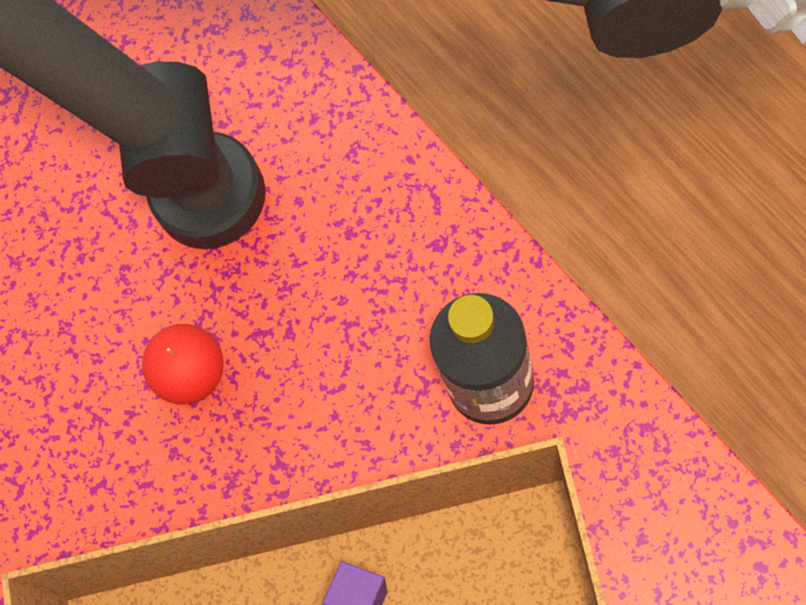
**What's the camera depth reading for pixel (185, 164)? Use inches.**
around 41.7 inches

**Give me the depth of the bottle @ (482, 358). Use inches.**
around 39.0 inches

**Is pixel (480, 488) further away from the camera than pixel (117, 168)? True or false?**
false

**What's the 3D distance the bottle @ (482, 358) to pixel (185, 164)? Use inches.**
around 10.4 inches

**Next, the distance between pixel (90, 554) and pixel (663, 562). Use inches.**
around 16.3 inches

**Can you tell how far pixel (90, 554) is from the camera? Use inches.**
around 39.4 inches

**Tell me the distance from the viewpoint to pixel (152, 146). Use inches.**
around 41.1 inches

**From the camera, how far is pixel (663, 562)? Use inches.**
around 41.9 inches

